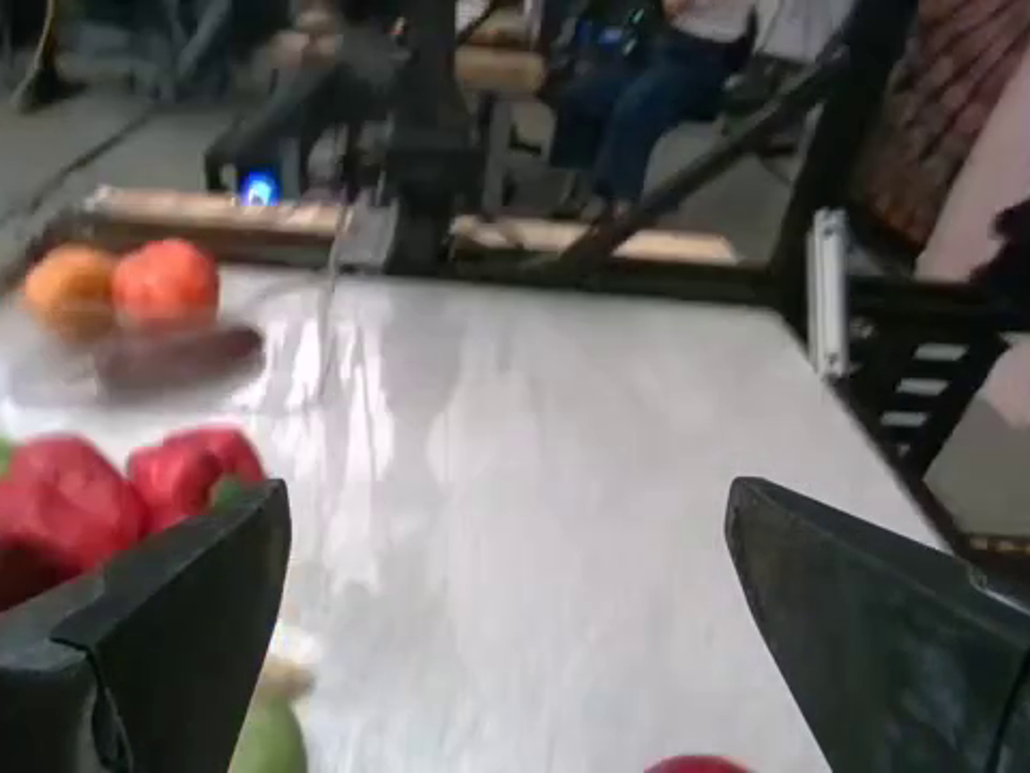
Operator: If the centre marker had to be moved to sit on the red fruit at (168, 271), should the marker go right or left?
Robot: left
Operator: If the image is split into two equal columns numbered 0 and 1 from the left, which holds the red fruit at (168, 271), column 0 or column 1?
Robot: column 0
